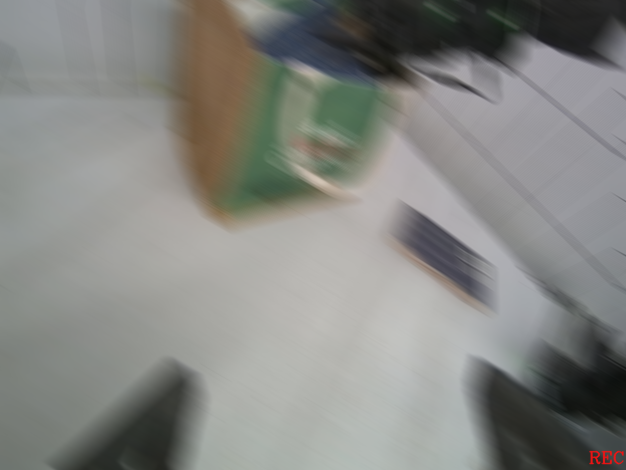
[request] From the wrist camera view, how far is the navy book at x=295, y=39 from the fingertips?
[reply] 39.5 centimetres.
